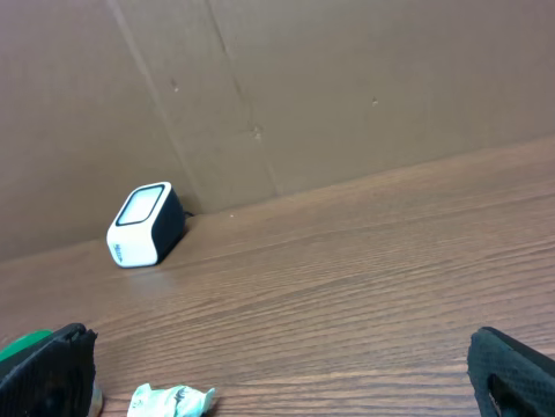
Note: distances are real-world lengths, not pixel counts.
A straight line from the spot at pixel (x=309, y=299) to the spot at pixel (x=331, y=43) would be thirty-seven centimetres long.
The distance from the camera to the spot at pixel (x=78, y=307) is fifty-five centimetres.
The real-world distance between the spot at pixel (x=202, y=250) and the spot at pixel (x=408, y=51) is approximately forty-two centimetres.
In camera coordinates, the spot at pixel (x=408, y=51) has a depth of fifty-two centimetres.
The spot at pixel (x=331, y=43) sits fifty-four centimetres from the camera.
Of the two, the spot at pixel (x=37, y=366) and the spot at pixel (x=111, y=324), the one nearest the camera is the spot at pixel (x=37, y=366).
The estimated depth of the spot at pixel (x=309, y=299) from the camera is forty centimetres.
